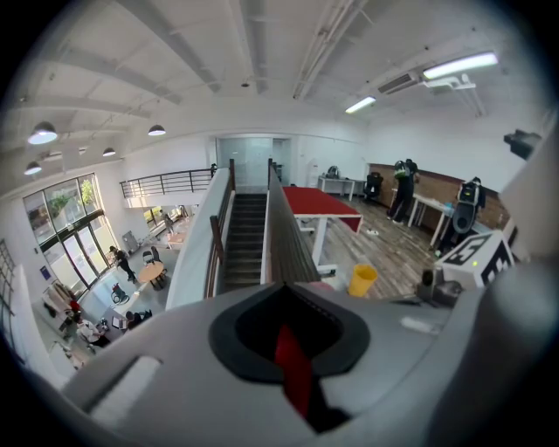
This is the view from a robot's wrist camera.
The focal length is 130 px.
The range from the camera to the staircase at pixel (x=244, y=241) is 3.23 meters.
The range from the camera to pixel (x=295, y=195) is 1.33 meters.
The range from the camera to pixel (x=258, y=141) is 4.67 meters.
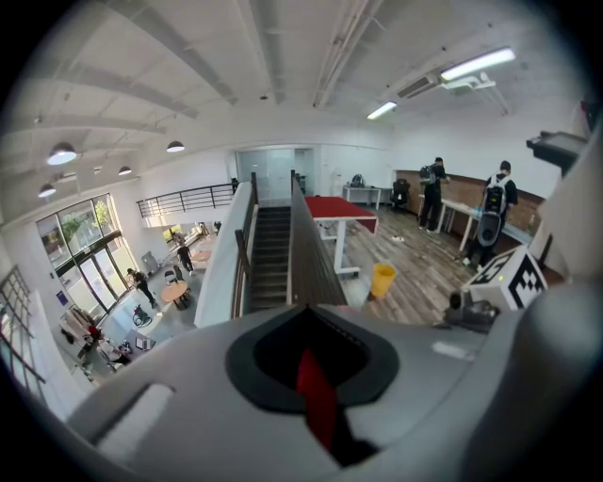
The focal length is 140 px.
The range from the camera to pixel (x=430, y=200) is 2.36 meters.
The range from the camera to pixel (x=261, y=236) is 3.75 meters.
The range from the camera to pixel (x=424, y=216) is 2.51 meters.
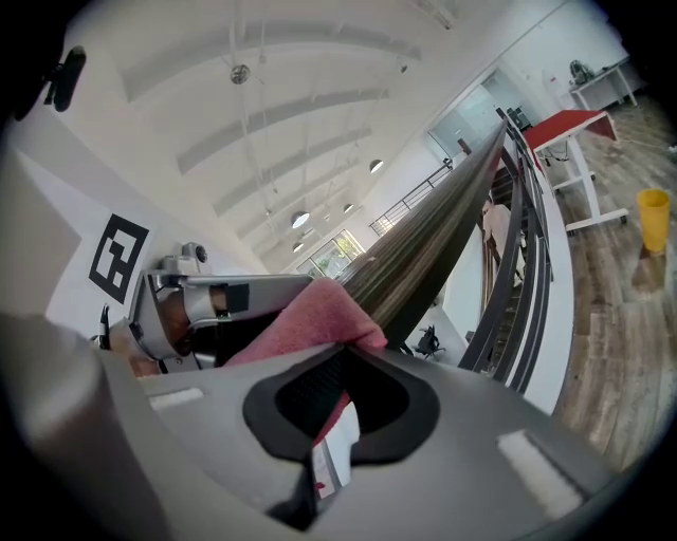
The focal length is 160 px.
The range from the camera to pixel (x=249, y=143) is 2.03 meters.
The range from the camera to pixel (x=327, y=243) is 6.55 meters.
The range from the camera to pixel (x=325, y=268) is 6.39 meters.
